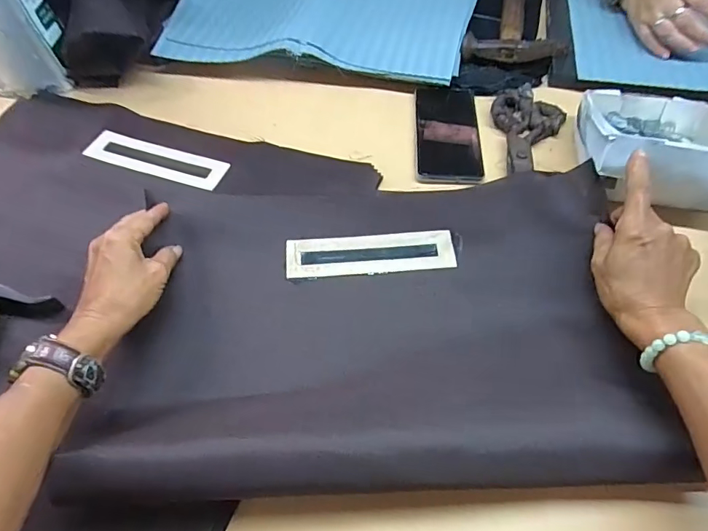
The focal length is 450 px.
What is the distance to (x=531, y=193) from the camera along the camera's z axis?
44.6 cm

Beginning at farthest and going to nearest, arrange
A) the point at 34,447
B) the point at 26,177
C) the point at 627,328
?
1. the point at 26,177
2. the point at 627,328
3. the point at 34,447

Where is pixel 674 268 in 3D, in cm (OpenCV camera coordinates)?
(24.7, 0.2, 33.9)

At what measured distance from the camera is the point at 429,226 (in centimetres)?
43.5

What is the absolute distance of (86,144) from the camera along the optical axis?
0.493m

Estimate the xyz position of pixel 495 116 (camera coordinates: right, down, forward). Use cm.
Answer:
(16.5, -17.4, 51.7)

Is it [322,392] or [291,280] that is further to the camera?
[291,280]

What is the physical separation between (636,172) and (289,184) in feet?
1.041

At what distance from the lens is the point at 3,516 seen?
0.246m

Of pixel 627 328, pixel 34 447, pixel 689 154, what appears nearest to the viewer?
pixel 34 447

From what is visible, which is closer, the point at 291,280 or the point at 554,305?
the point at 554,305

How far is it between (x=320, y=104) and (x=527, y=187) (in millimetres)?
272

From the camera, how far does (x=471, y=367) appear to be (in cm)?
35.7

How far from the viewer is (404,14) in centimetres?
60.6

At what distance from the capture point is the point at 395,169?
48.6cm

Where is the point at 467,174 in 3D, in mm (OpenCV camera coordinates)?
(122, -98, 476)

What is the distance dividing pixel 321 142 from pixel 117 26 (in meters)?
0.266

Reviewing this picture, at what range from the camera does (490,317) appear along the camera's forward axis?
1.256ft

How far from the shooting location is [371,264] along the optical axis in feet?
1.366

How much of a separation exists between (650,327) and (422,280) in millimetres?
179

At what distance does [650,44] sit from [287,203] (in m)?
0.493

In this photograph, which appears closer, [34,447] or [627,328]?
[34,447]

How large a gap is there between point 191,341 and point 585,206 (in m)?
0.385
